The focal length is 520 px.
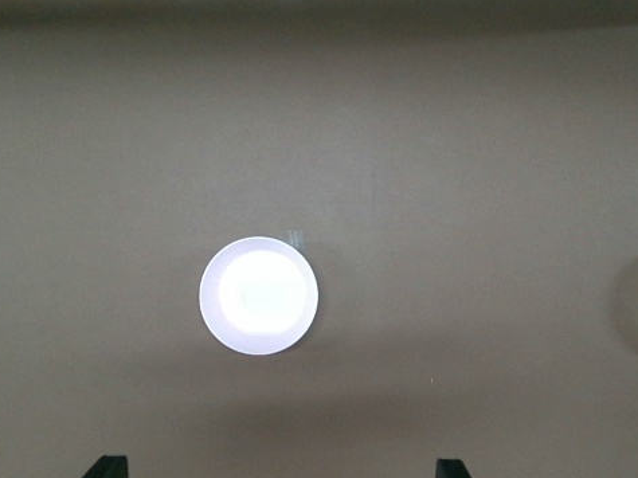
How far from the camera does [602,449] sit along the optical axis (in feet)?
1.857

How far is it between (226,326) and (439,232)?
25.3cm

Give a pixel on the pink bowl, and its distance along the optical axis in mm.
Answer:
[259,294], 565 mm

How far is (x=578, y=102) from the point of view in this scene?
576 millimetres

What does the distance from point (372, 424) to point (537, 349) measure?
0.201 metres

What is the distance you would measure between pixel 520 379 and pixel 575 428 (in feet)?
0.278

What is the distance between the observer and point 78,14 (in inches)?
22.40

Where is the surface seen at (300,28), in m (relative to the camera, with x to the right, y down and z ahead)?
(-0.020, -0.225, 0.573)

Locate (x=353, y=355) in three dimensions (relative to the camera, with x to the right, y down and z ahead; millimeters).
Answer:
(38, 128, 566)

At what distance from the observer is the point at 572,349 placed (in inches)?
22.44

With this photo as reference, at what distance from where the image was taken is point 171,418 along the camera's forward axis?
560 mm

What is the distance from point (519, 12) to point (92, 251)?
0.532 m

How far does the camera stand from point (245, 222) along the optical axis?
57.0 centimetres

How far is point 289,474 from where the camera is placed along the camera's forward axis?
1.838 feet

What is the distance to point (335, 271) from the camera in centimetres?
56.9
